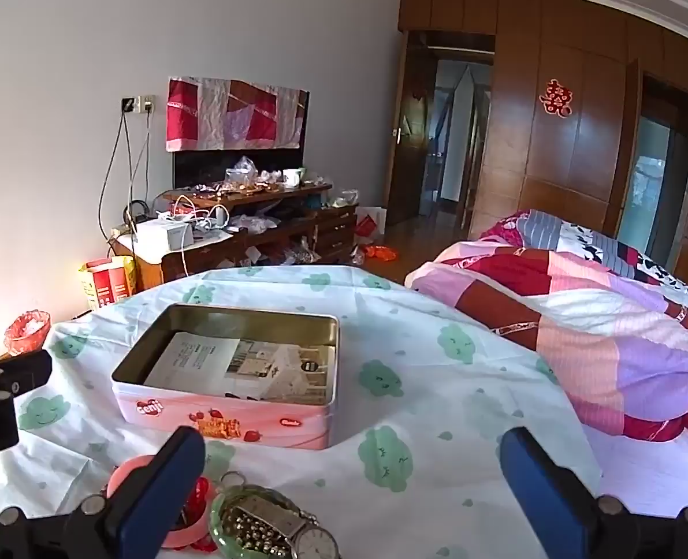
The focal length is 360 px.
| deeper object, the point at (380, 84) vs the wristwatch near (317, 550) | The point at (380, 84) |
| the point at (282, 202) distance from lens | 1.94 metres |
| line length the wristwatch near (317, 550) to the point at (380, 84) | 3.24 metres |
